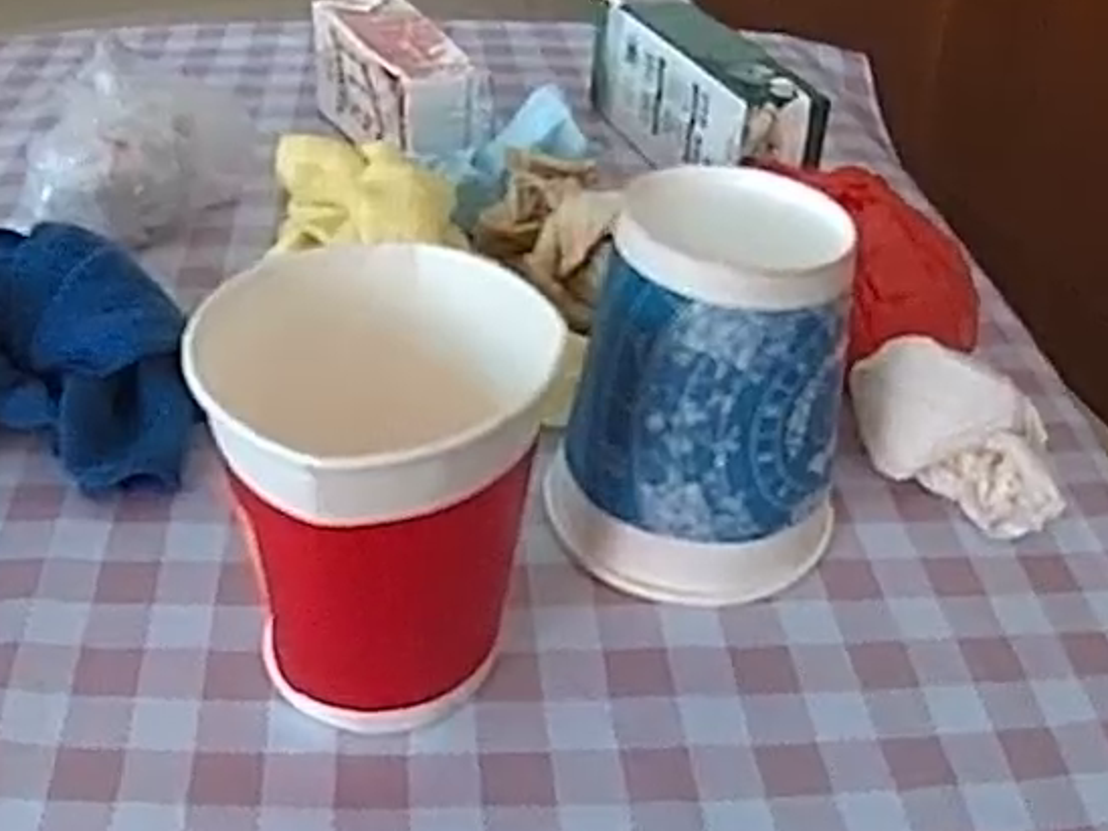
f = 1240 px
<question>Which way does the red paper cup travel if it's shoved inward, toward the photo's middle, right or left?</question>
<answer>Right.</answer>
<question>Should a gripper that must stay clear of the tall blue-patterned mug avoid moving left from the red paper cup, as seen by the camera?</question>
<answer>No.</answer>
